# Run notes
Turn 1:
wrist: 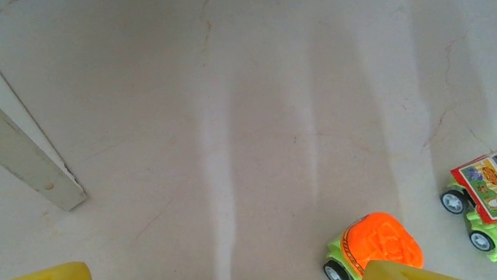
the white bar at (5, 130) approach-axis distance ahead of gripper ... 18 millimetres
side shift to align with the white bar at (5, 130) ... 62 millimetres left
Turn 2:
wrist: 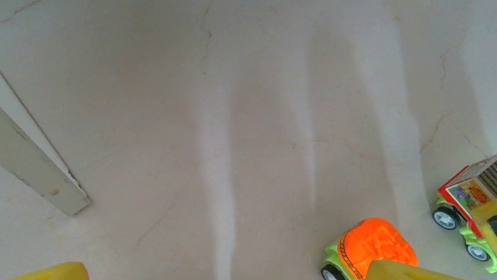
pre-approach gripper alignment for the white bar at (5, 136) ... 63 millimetres left, then 34 millimetres up
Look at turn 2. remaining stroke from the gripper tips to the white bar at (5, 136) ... 19 millimetres
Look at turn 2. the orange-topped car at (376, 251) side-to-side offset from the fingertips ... 62 millimetres right
